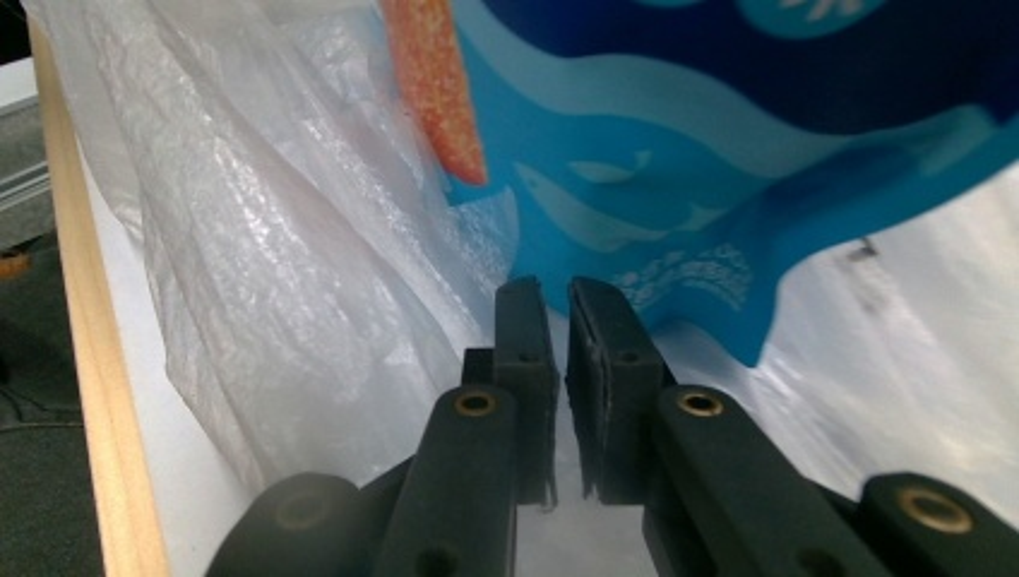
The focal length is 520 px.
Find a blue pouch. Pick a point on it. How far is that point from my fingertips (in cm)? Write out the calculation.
Where the fingertips would meet: pixel (549, 318), depth ≈ 11.2 cm
Blue pouch: pixel (712, 135), depth ≈ 7.4 cm
Ahead = object depth - fingertip depth = 7.4 - 11.2 = -3.8 cm
Right of the fingertips ≈ 2.0 cm
Down from the fingertips ≈ -2.8 cm
Distance = sqrt(ahead^2 + right^2 + down^2) = sqrt((-3.8)^2 + 2.0^2 + (-2.8)^2) = 5.1 cm
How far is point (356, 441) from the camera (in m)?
0.112
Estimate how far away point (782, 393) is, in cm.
13.1
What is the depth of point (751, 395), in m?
0.132
